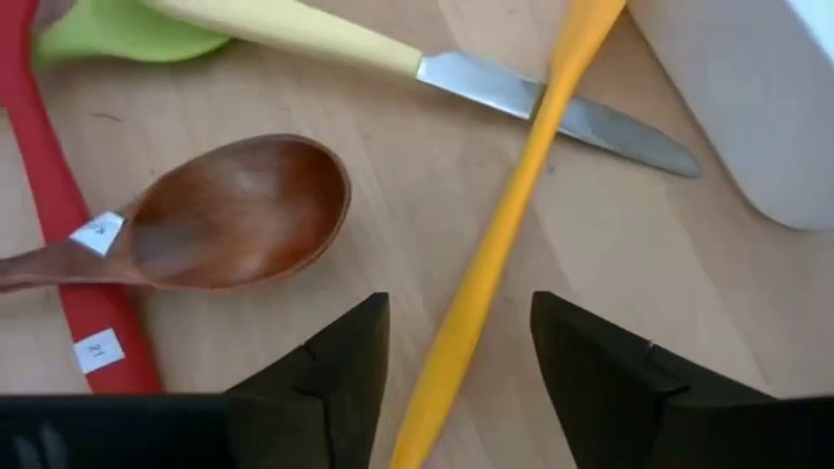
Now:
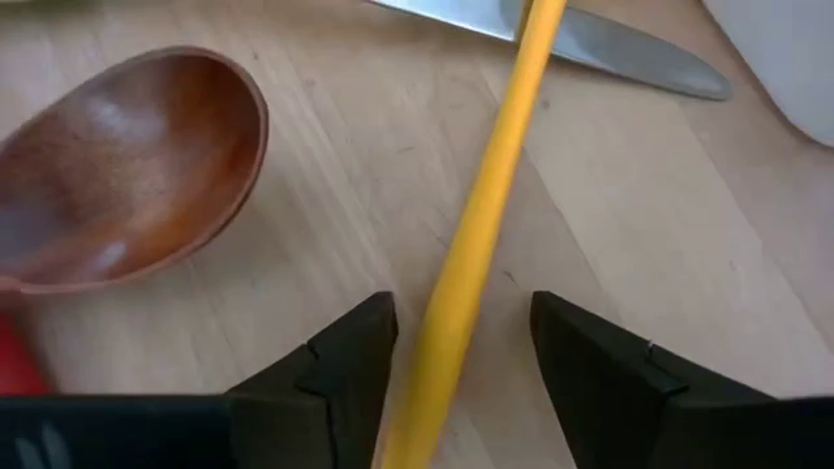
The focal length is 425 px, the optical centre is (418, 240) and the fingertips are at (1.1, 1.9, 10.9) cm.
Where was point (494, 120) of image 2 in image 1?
[510, 175]
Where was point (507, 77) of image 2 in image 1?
[522, 144]
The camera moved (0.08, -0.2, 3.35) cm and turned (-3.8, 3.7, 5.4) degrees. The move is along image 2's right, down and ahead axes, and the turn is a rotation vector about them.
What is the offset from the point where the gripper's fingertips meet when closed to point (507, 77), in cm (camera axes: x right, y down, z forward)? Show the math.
Match in image 1: (522, 144)
Lens distortion: small
Corrected for the turn = (522, 144) rotated by (3.8, -3.7, -5.4) degrees = (484, 107)
Disparity in y = 107 − 77 = 30 px
Pixels from centre = 107 − 240 = -133 px
Depth = (focal length × move down − pixels from centre × move ahead) / disparity = (425 × (-0.2) − (-133) × 3.35) / 30 = (-85 − (-445.55)) / 30 = 360.55 / 30 = 12.0 cm
Right of the camera = (x − centre x) × depth / focal length = (507 − 418) × 12.0 / 425 = 2.5 cm
Down from the camera = (y − centre y) × depth / focal length = (77 − 240) × 12.0 / 425 = -4.6 cm
From the fingertips = (right, down, depth) − fingertips = (2.5, -4.6, 12.0) − (1.1, 1.9, 10.9) = (1.4, -6.5, 1.1) cm
Between the fingers? no
